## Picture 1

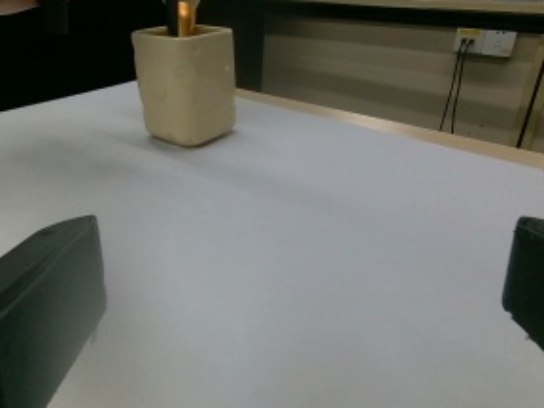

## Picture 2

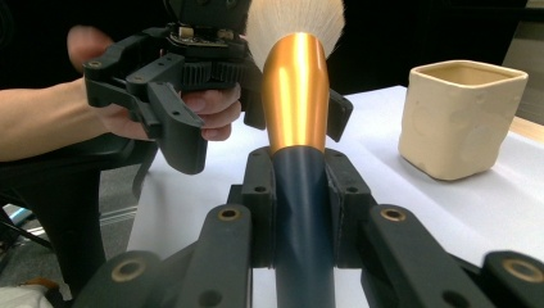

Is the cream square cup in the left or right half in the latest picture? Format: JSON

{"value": "right"}

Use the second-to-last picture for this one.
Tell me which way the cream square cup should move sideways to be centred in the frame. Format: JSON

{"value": "right"}

